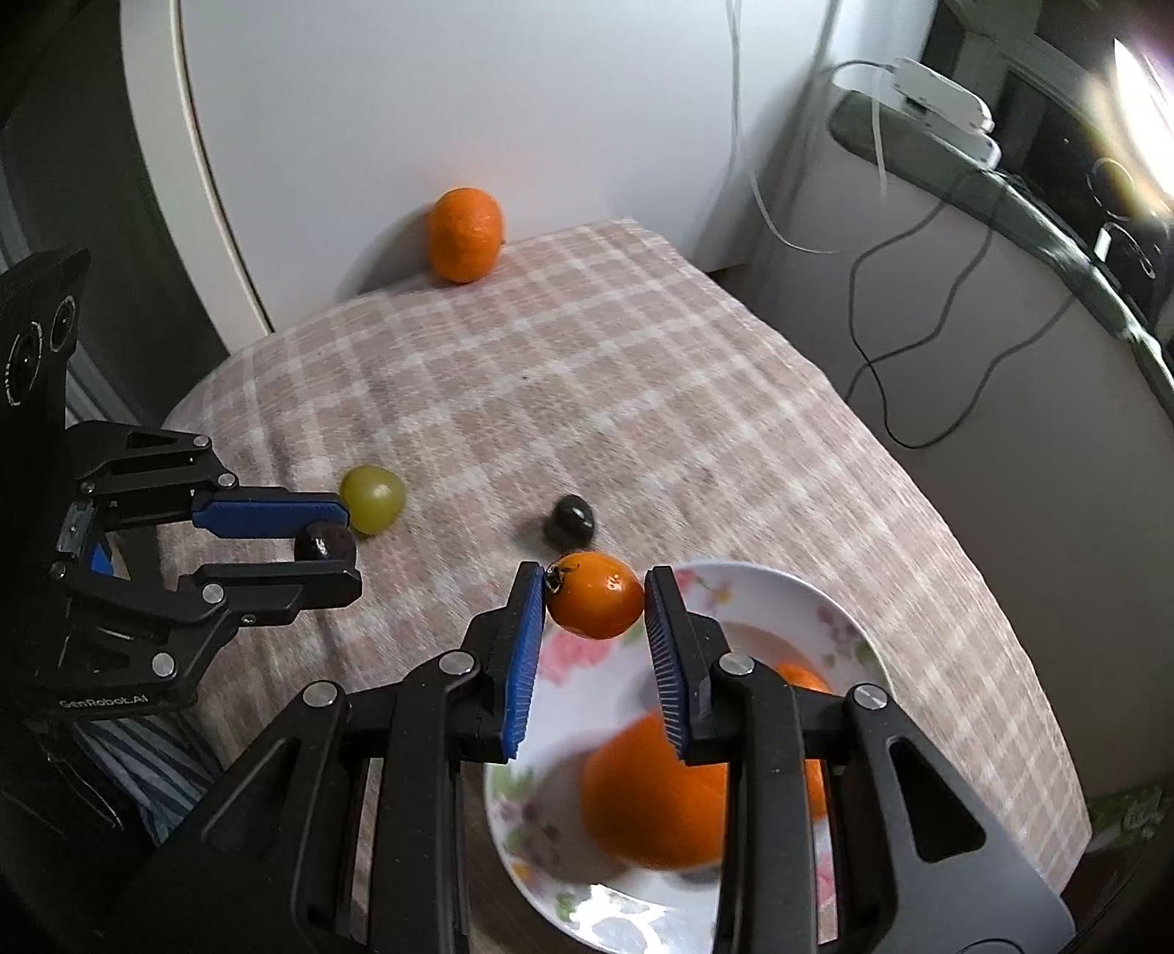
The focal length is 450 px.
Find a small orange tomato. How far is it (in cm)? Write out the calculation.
Location: (596, 605)
Endpoints: (595, 551), (595, 640)
Size in pixels = 640 - 551 = 89 px
Real size ≈ 2.4 cm
Depth = focal length × real size / size in pixels = 450 × 2.4 / 89 = 12.1 cm
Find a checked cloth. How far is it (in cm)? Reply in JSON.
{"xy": [624, 382], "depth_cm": 27.8}
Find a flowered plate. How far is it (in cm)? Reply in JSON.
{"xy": [771, 587], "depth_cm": 18.2}
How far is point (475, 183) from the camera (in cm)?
31.2
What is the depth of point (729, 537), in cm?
22.7
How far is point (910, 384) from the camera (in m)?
0.448
